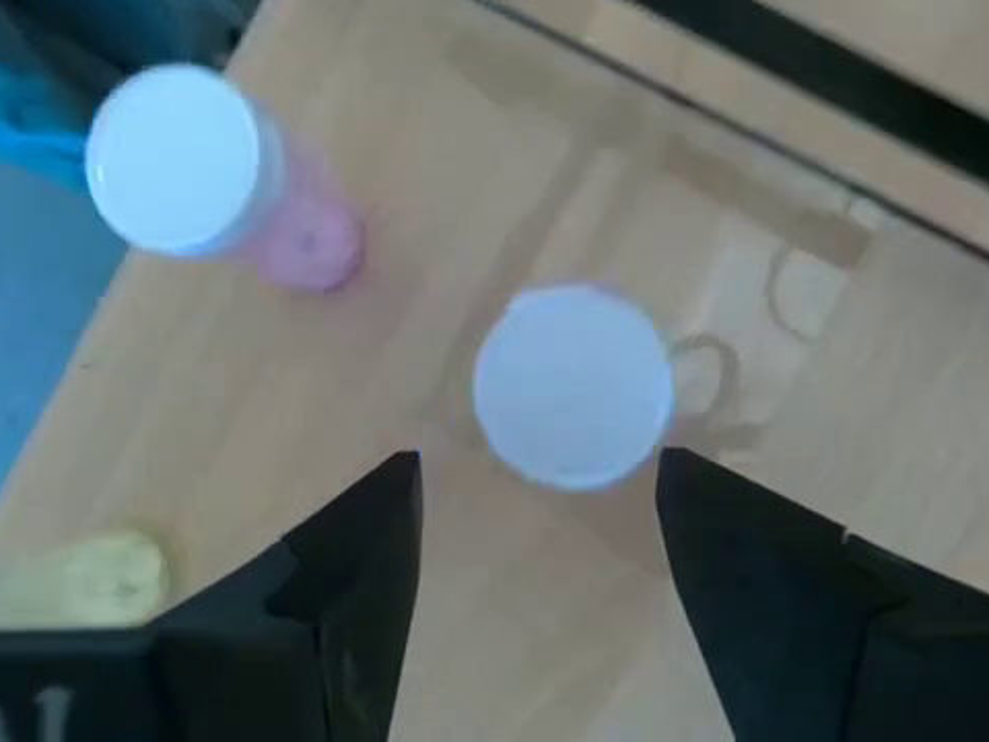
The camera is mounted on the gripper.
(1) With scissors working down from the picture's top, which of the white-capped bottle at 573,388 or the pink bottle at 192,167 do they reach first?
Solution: The pink bottle.
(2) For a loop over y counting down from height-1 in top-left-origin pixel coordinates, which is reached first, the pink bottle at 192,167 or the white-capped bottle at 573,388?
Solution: The white-capped bottle.
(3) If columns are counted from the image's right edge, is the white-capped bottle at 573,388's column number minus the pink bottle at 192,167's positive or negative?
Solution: Negative.
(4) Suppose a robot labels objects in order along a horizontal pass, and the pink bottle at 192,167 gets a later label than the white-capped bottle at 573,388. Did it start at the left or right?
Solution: Right.
